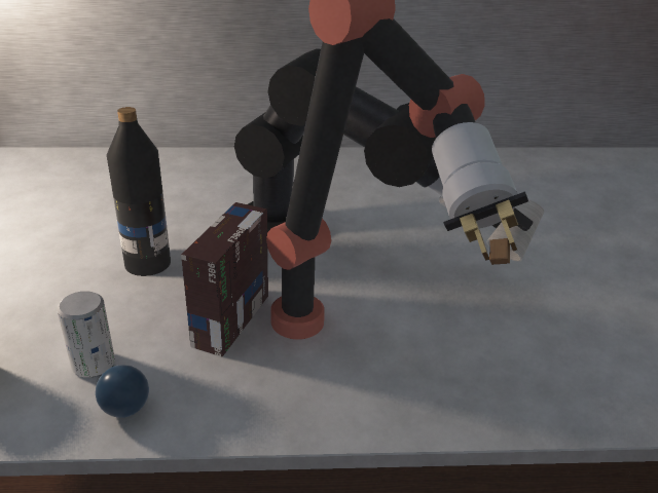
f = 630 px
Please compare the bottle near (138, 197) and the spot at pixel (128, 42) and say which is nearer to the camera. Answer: That's the bottle near (138, 197).
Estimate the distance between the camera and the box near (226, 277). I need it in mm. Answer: It's about 955 millimetres away.
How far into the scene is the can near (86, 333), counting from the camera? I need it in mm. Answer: Depth: 908 millimetres.
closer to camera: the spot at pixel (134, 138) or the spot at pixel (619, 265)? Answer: The spot at pixel (134, 138) is nearer the lens.
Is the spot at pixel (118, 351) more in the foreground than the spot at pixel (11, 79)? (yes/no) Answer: Yes
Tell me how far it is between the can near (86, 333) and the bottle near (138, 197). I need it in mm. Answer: I get 282 millimetres.
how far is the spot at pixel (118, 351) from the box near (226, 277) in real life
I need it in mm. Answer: About 226 millimetres, straight-line.
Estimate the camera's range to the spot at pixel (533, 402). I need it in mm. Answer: 959 millimetres.
